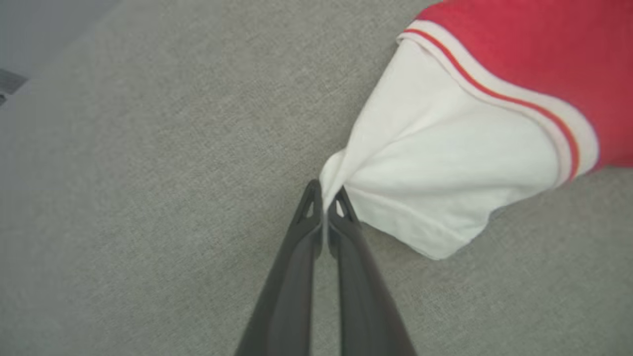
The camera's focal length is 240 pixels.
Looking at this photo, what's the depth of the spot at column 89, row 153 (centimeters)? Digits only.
16.6
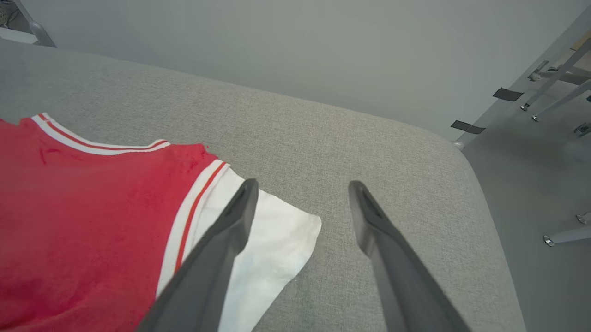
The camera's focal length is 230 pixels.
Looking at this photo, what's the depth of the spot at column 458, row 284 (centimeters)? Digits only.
21.9
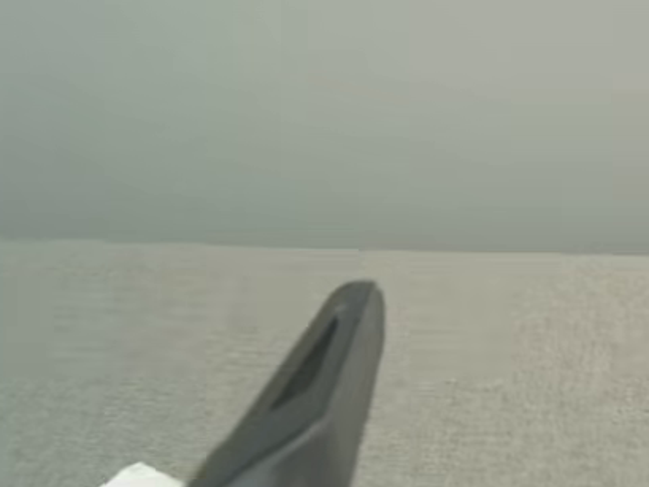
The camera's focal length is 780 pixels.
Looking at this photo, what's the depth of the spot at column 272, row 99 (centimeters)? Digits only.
63.6
